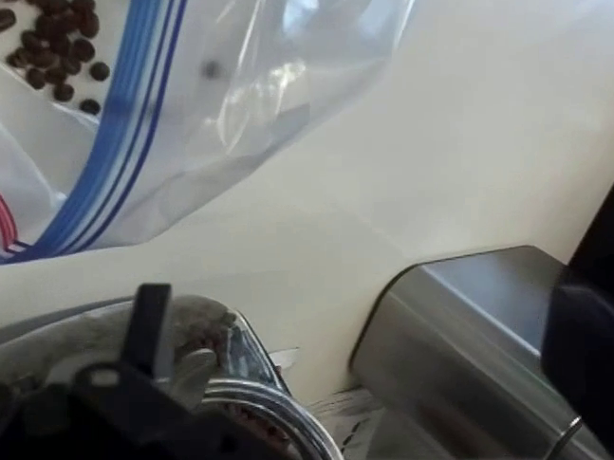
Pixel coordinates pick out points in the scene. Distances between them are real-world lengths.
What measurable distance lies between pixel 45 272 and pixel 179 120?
0.160 m

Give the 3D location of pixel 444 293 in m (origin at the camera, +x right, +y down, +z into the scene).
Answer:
(0.107, 0.050, 0.563)

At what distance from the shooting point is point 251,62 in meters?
0.227

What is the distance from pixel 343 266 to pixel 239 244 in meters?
0.116

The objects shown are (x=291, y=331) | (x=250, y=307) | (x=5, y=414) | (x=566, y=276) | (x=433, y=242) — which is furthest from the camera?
(x=566, y=276)

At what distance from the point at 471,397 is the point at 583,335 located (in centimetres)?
39.9

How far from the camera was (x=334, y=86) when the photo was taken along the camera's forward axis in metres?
0.256

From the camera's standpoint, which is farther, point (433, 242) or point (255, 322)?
point (433, 242)

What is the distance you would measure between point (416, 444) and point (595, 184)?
1.103 ft

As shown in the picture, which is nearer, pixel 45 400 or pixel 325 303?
pixel 45 400

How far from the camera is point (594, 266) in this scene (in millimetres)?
798

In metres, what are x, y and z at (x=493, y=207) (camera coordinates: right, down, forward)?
(0.157, -0.019, 0.620)

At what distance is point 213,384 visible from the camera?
0.299 m

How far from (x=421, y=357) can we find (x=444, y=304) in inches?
1.75

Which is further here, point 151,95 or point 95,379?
point 151,95

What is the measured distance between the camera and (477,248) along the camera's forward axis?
64.4 centimetres

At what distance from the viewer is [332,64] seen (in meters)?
0.252

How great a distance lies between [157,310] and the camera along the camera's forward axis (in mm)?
139

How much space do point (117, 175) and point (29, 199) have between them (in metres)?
0.103

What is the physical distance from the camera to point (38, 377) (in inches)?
12.72

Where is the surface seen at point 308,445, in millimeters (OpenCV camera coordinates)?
(0, 95, 307)

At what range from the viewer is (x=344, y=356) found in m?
0.594

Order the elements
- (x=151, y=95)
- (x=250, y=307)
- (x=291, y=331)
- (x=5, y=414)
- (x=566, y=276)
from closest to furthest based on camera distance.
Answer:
(x=5, y=414) → (x=151, y=95) → (x=250, y=307) → (x=291, y=331) → (x=566, y=276)
